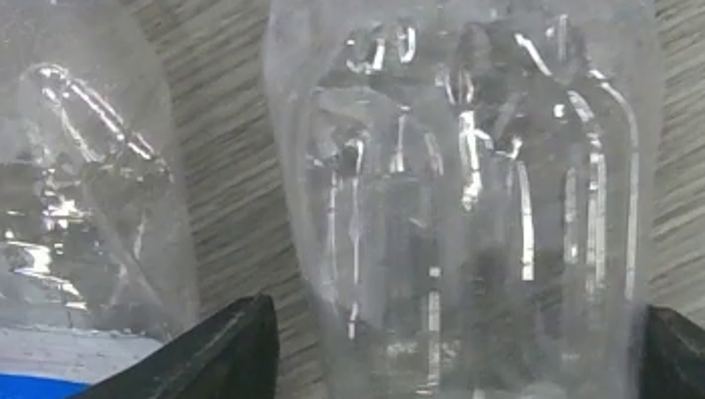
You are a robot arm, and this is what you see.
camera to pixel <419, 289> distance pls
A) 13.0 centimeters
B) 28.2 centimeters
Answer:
A) 13.0 centimeters
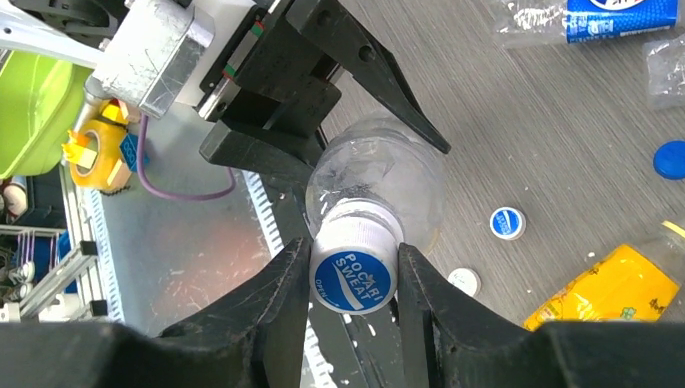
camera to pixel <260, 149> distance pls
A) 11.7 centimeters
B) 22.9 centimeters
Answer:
B) 22.9 centimeters
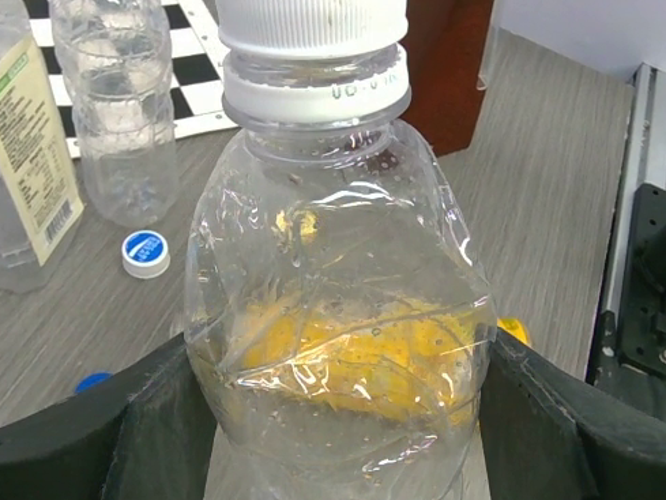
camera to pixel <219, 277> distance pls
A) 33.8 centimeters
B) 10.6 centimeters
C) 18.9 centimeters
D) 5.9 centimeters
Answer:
B) 10.6 centimeters
